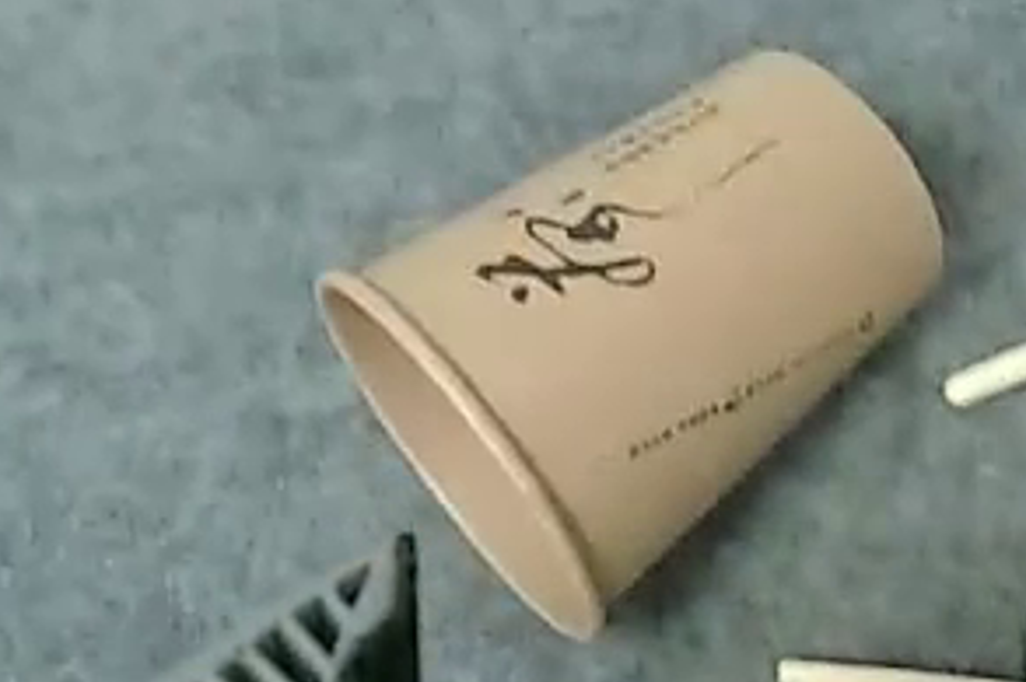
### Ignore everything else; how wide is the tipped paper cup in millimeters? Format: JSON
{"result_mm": 59}

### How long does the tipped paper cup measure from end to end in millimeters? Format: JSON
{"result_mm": 106}

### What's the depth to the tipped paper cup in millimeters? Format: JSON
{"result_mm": 242}

